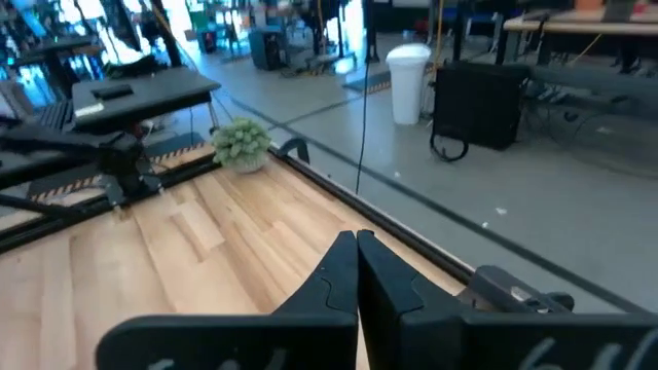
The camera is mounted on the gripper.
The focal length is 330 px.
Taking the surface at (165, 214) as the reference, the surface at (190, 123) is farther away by 2.61 m.
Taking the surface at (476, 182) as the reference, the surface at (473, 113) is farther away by 0.34 m.
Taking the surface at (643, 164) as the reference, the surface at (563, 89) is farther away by 0.60 m.
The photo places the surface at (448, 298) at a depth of 0.06 m.
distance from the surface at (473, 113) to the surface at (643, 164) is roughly 1.10 m
